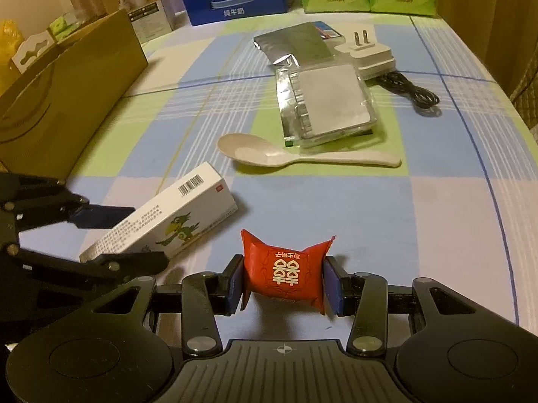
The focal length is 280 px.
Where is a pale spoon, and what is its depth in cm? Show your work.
Location: (284, 156)
Opposite edges: (217, 145), (395, 168)
Size in the image = √((395 − 217)² + (168 − 145)²) = 179 px
Real size ≈ 15.4 cm
Depth = focal length × real size ÷ size in the image = 280 × 15.4 ÷ 179 = 24.1 cm
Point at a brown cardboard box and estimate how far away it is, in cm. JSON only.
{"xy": [65, 95], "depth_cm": 27.7}
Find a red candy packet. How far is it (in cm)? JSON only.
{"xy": [284, 269], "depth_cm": 13.5}
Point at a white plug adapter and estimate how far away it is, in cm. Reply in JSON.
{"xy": [367, 54], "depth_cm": 28.5}
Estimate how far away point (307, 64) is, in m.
0.257
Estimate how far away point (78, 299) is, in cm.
10.3
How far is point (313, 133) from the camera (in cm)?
23.0
